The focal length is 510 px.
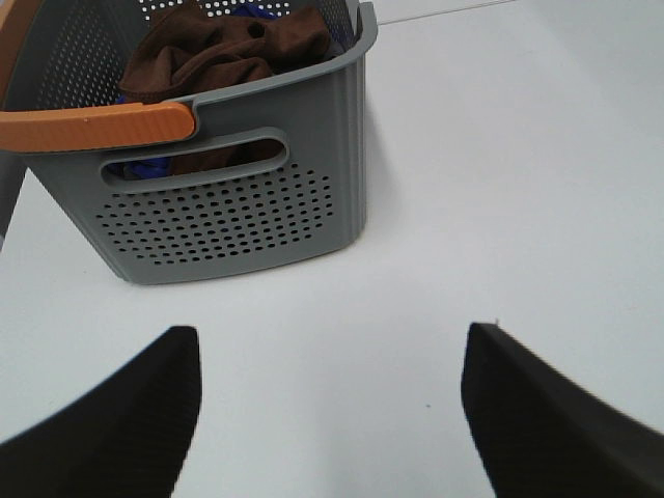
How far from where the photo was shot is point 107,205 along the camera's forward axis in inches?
13.95

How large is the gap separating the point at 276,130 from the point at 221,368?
7.44 inches

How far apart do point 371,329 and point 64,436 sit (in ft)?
1.112

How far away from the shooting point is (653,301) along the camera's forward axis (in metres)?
0.395

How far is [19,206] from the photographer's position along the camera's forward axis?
528 mm

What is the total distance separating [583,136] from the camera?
1.707 feet

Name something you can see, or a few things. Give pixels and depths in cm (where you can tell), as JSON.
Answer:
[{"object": "towel", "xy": [223, 52], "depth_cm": 42.1}, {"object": "blue cloth", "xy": [145, 165]}, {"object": "orange handle", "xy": [99, 127], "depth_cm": 29.1}]

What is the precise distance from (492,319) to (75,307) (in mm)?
345

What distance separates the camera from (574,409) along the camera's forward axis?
0.268 ft

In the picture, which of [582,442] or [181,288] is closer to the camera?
[582,442]

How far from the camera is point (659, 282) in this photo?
0.405 meters

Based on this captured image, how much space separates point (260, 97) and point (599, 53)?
492mm

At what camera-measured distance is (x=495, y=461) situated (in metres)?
0.103

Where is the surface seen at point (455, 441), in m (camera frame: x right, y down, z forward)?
(0.084, 0.143, 0.343)

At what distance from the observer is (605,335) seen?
0.381 meters

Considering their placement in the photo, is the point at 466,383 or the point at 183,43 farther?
the point at 183,43

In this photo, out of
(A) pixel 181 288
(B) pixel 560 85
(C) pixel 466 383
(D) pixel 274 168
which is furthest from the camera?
(B) pixel 560 85

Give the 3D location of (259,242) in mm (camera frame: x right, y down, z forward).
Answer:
(-56, 13, 407)
